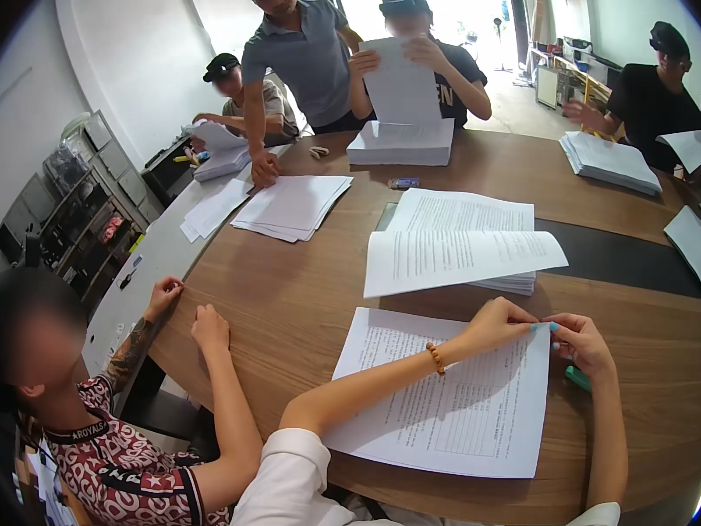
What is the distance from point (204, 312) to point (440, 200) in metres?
0.554

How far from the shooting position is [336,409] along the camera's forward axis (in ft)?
0.924

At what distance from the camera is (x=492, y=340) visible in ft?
0.936

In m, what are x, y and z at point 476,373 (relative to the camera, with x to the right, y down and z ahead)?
(0.165, 0.146, 0.307)

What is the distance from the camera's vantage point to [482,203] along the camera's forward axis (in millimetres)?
526

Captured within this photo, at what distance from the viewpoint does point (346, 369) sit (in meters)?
0.366

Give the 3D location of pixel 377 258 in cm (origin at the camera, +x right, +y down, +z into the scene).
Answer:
(4.1, -0.7, 42.5)

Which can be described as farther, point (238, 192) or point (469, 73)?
point (238, 192)

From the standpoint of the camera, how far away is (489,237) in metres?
0.362

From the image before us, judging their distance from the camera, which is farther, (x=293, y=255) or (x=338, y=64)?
(x=338, y=64)

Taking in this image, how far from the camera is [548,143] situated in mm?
650

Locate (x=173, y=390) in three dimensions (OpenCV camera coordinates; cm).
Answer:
(-100.7, 71.2, 116.3)

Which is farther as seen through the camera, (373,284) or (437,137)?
(437,137)

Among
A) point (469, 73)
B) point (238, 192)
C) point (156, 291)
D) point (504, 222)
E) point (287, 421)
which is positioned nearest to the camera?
point (287, 421)

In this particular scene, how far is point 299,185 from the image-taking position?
78.5 cm

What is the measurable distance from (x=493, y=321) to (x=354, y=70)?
773 mm

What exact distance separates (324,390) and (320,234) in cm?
40.6

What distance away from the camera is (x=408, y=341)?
36.7 cm

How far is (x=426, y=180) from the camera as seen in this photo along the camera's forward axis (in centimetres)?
65.4

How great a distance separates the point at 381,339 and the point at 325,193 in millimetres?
461

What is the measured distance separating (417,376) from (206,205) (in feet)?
3.167

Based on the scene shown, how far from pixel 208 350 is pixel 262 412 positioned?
0.153 metres

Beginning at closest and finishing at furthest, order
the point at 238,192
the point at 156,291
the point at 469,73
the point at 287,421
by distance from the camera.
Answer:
1. the point at 287,421
2. the point at 156,291
3. the point at 469,73
4. the point at 238,192
